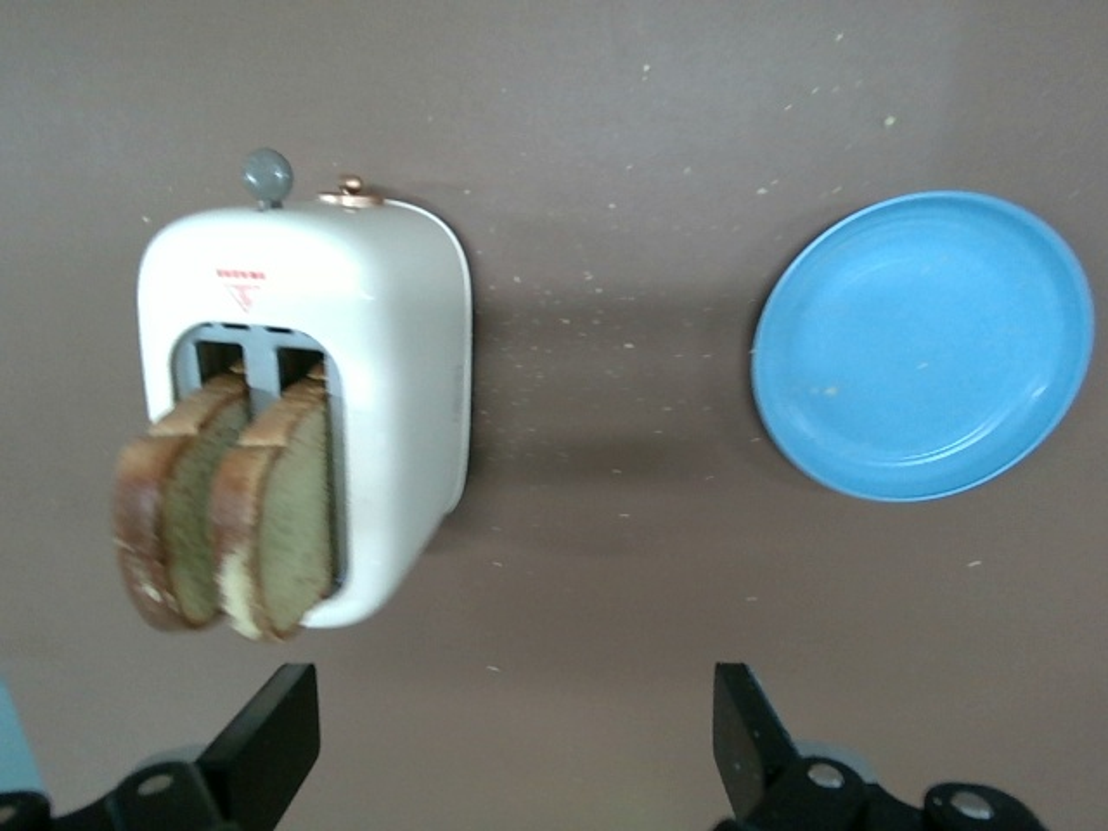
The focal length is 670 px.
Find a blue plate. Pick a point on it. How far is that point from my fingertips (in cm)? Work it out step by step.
Where the fingertips would meet: pixel (518, 676), depth ≈ 16.4 cm
Blue plate: pixel (925, 336), depth ≈ 42.9 cm
Ahead = object depth - fingertip depth = 42.9 - 16.4 = 26.5 cm
Right of the fingertips ≈ 24.5 cm
Down from the fingertips ≈ -11.8 cm
Total distance = √(ahead² + right² + down²) = √(26.5² + 24.5² + (-11.8)²) = 38.0 cm
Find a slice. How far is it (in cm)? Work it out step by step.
Location: (167, 468)
Opposite edges: (154, 625), (189, 398)
Size in pixels = √((189 - 154)² + (625 - 398)²) = 230 px
True size ≈ 10.1 cm
Distance from the camera = focal length × true size / size in pixels = 670 × 10.1 / 230 = 29.4 cm
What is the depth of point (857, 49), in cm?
38.9
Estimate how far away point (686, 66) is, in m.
0.402
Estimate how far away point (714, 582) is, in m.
0.513
